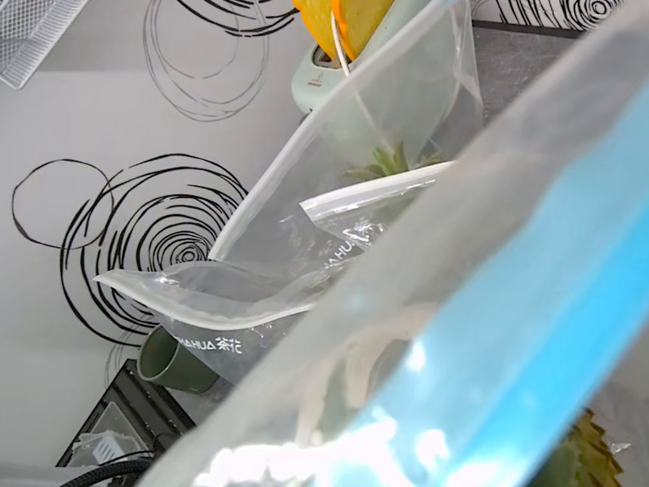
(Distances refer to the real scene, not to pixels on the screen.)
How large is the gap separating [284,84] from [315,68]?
0.26 m

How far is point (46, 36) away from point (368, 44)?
34.6cm

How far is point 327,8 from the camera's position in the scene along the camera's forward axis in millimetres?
621

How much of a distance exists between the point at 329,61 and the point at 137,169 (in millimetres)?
336

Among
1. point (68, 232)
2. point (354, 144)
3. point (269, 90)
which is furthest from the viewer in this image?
point (269, 90)

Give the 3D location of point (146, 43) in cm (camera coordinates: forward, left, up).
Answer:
(75.3, 23.4, 25.5)

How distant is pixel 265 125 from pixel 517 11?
0.45 metres

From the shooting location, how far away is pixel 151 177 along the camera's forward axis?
80.9cm

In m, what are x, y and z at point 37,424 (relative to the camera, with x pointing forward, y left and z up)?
(0.816, 0.422, -0.260)

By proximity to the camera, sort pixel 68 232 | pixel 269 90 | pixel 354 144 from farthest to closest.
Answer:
pixel 269 90 > pixel 68 232 > pixel 354 144

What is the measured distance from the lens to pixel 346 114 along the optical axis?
0.35m

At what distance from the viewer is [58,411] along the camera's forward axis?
32.59 inches

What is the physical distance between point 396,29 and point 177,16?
0.34 metres

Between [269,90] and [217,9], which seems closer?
[217,9]

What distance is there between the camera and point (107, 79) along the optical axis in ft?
2.42

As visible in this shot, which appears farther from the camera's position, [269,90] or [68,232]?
[269,90]

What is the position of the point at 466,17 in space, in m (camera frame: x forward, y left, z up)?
(0.366, -0.111, 0.161)

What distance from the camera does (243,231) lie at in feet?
1.19

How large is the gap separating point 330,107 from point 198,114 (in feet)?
1.71

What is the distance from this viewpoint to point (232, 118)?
855 mm

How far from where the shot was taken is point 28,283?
0.75 m

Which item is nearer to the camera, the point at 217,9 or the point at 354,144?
the point at 354,144

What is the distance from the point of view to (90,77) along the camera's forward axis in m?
0.73
